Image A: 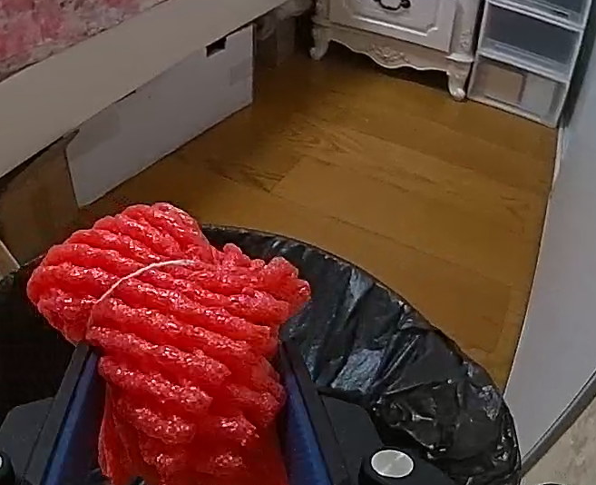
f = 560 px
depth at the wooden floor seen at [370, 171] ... 1367 mm.
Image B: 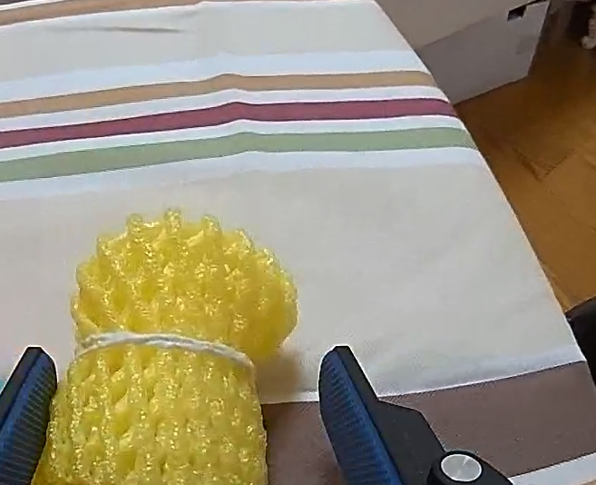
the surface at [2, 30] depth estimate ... 256 mm.
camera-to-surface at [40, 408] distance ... 95 mm.
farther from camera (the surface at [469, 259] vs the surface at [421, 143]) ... The surface at [421, 143].
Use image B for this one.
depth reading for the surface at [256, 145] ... 204 mm.
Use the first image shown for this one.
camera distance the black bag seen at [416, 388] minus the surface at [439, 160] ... -1169 mm.
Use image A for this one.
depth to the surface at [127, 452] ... 101 mm.
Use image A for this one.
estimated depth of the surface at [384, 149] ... 1439 mm.
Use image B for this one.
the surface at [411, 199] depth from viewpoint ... 194 mm.
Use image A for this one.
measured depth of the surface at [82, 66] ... 933 mm.
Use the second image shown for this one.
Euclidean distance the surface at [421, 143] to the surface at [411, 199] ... 31 mm.
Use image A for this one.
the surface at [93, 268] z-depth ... 112 mm.
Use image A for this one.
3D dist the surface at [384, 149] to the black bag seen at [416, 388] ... 1233 mm.
